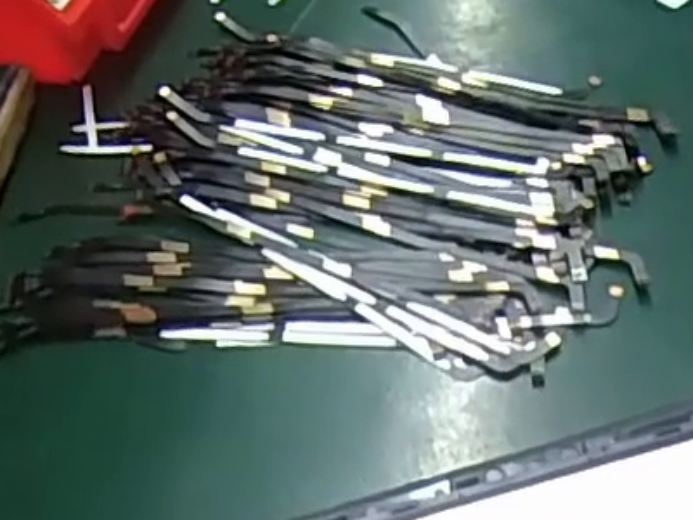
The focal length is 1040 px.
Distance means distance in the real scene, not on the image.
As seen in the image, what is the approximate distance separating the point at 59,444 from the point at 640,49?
22.6cm

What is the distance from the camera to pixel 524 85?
0.343 metres

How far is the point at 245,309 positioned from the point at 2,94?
0.123 meters

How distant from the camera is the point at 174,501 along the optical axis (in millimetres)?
270

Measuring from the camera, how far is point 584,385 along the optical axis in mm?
278

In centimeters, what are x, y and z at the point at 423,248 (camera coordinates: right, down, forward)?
(2.3, -0.3, 30.9)

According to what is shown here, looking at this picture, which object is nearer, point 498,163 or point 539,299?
point 539,299

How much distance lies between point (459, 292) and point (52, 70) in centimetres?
16.4

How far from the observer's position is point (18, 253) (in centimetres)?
32.6

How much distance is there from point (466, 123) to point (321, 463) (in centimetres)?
12.4

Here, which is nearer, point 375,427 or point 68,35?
point 375,427

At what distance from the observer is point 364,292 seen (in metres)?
0.300

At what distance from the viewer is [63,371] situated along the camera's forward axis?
29.8cm

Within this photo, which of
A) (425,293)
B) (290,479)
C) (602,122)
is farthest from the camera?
(602,122)

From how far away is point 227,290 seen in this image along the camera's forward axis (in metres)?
0.308

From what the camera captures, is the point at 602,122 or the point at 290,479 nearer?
the point at 290,479

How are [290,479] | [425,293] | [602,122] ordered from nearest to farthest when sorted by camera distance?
1. [290,479]
2. [425,293]
3. [602,122]

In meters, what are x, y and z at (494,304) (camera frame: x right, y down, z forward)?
(0.041, 0.012, 0.293)

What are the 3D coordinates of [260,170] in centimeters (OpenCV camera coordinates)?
(-2.8, -2.9, 33.4)

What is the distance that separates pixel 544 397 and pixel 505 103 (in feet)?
0.350

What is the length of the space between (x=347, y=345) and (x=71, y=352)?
0.080 m

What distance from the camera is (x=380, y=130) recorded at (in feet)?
1.111

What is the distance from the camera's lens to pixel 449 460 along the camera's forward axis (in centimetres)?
26.9
